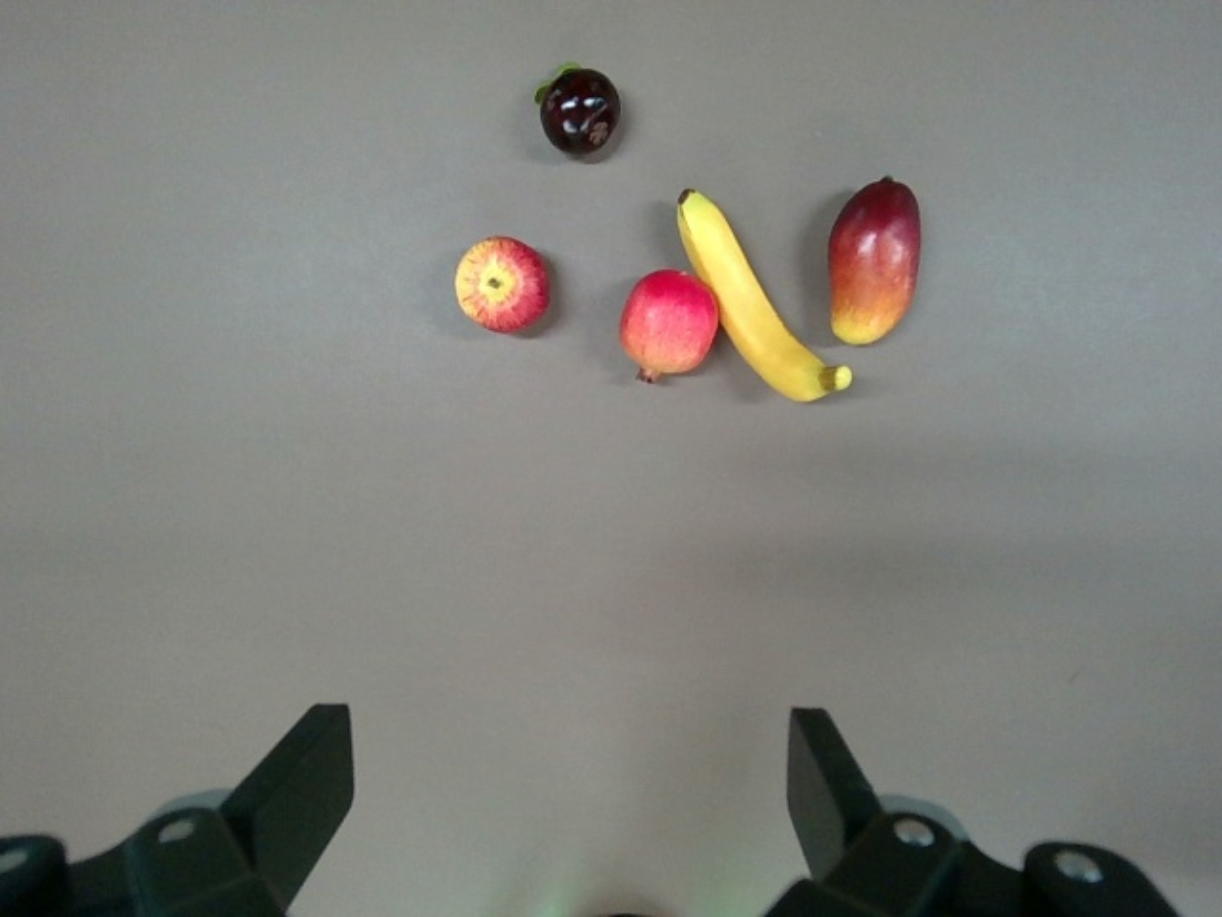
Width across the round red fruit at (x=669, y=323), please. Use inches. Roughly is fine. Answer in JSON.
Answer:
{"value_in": 3}
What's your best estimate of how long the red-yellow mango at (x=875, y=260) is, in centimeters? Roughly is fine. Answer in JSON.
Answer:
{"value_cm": 12}
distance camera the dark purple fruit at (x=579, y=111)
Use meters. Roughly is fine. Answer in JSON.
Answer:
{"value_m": 0.54}
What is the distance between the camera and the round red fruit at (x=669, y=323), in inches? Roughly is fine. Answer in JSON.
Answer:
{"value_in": 21}
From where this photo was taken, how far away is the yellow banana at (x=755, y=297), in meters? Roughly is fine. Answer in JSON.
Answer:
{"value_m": 0.57}
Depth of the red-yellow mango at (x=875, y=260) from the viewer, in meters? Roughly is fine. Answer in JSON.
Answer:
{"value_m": 0.54}
